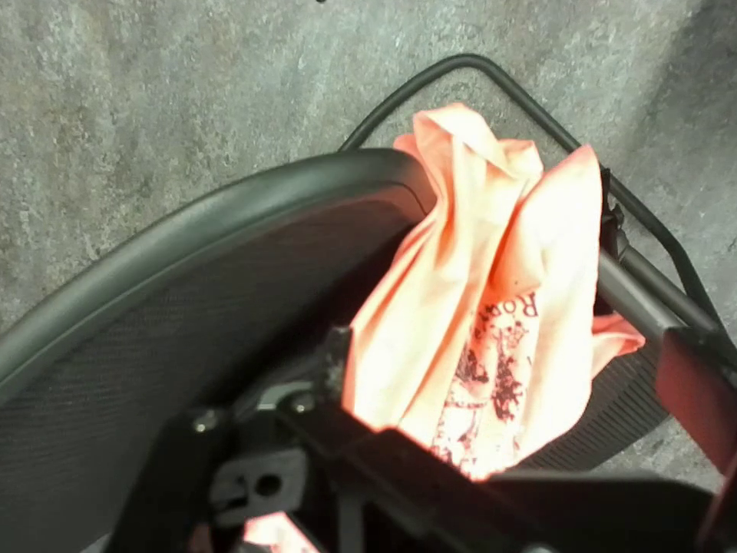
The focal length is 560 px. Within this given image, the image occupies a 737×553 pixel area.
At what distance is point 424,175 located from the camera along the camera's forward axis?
13.16 inches

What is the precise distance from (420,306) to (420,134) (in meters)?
0.145

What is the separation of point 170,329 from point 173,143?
112.2 cm

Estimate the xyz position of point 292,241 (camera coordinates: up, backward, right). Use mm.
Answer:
(17, -284, -38)

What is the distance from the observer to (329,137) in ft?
3.979

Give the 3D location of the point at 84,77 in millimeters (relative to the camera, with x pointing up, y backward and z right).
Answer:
(461, -1334, -655)

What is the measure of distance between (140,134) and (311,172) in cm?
123.8

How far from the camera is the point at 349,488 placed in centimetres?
9.3

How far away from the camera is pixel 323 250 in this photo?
325 millimetres

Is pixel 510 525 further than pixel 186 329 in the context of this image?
No

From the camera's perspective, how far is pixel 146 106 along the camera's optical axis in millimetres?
1313

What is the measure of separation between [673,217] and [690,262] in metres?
0.107

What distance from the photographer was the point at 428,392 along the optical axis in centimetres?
37.1

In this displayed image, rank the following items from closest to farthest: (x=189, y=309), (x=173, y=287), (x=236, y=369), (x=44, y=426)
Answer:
(x=173, y=287) < (x=189, y=309) < (x=44, y=426) < (x=236, y=369)

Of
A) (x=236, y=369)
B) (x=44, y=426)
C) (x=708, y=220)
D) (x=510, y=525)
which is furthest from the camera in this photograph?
(x=708, y=220)

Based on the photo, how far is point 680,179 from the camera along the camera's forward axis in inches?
41.41

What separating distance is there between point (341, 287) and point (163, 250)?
176 mm

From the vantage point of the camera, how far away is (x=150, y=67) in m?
1.278

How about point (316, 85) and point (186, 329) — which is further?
point (316, 85)

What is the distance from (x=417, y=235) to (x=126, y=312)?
0.199 meters

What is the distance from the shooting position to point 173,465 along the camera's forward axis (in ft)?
0.321

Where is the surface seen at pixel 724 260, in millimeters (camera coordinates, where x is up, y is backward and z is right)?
(31, -1081, 702)

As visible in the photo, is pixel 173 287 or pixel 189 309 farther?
pixel 189 309
